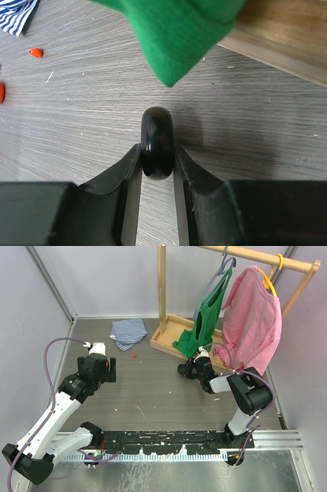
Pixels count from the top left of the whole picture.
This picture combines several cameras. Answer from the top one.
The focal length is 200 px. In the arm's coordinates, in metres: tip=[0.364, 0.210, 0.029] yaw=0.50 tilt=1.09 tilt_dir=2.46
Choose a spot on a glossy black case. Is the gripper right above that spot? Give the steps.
Glossy black case: pixel (156, 128)
Where the gripper would land: (169, 148)
Offset right in the picture ≈ 0.017 m (as if seen from straight overhead; perspective puts the point's pixel left of the landing spot)
Offset up in the picture ≈ 0.013 m
Picture right, in the arm's axes = (cos(yaw), sin(yaw)) = (cos(0.50), sin(0.50)) = (0.878, 0.479)
Picture up, in the arm's axes = (-sin(yaw), cos(yaw)) = (-0.479, 0.878)
Move = offset right × picture right + offset up × picture up = 0.017 × (0.878, 0.479) + 0.013 × (-0.479, 0.878) = (0.009, 0.020) m
Goal = tip + move = (0.364, 0.210) + (0.009, 0.020) = (0.373, 0.230) m
Length of the move = √(0.009² + 0.020²) = 0.022 m
Lined up (within 0.02 m)? 0.022 ≥ 0.02, so no
